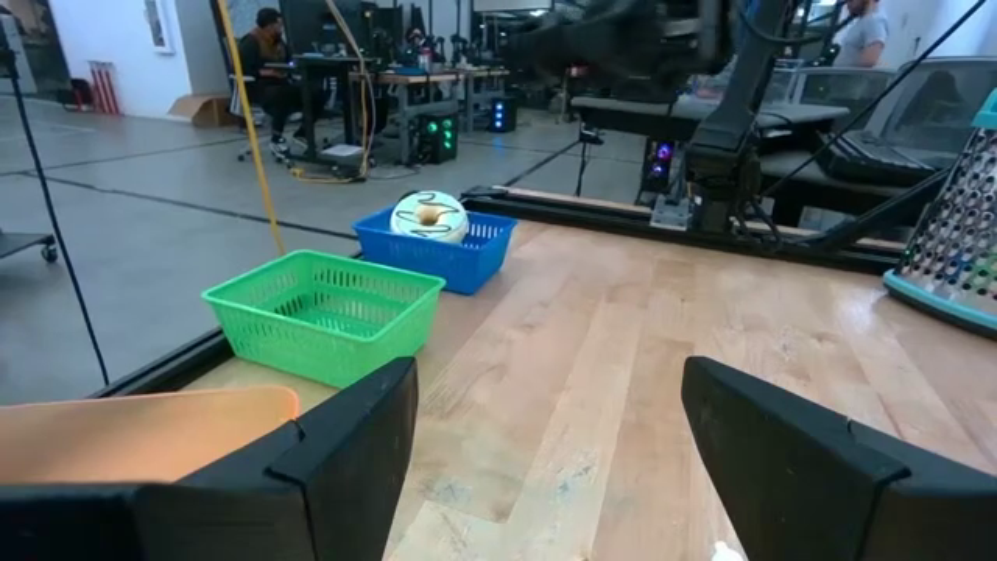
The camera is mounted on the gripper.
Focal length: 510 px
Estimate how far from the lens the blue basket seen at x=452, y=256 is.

50.1 cm

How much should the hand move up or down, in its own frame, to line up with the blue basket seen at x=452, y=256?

down by 8.8 cm

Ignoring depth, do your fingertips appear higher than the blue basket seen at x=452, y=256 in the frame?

no

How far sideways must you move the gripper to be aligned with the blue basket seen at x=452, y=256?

left by 6.1 cm

